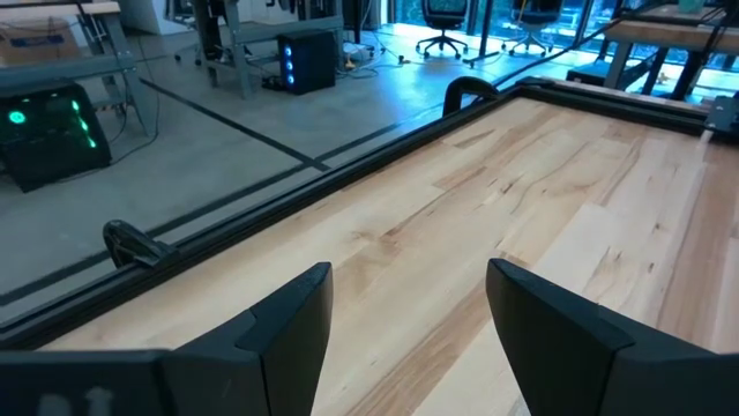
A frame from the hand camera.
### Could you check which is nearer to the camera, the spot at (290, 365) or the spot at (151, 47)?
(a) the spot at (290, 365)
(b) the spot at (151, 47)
a

